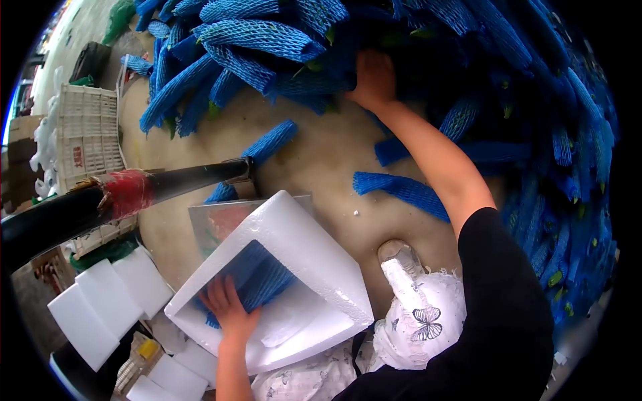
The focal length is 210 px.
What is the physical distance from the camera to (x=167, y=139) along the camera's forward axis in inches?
18.07

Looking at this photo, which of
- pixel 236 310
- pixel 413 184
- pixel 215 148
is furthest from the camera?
pixel 215 148

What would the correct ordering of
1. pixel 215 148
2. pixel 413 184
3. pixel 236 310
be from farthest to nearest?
pixel 215 148 > pixel 413 184 > pixel 236 310

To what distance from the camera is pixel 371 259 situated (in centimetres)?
48.0

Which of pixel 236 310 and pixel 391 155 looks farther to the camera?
pixel 391 155

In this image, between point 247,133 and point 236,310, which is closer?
point 236,310

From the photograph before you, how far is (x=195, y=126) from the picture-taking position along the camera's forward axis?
44.0 centimetres

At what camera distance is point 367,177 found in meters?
0.429

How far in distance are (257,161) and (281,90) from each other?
0.525 ft

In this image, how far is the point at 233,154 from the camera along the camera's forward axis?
0.467 meters

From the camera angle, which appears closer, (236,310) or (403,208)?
(236,310)

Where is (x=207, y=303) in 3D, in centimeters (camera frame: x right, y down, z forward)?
(-20.0, 20.8, 31.4)

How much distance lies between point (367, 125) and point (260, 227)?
1.097 ft

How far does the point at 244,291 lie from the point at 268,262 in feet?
0.277

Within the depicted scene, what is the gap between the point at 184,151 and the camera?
46.8 centimetres

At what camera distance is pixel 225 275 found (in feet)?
0.992

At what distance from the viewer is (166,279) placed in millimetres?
576

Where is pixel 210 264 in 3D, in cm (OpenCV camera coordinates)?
(-13.9, 9.5, 24.3)

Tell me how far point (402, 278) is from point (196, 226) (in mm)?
439

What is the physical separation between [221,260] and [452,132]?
0.427 meters

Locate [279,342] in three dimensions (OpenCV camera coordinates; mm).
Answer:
(-62, 280, 310)

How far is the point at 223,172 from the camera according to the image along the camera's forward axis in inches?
11.63

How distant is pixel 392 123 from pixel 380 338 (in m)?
0.326
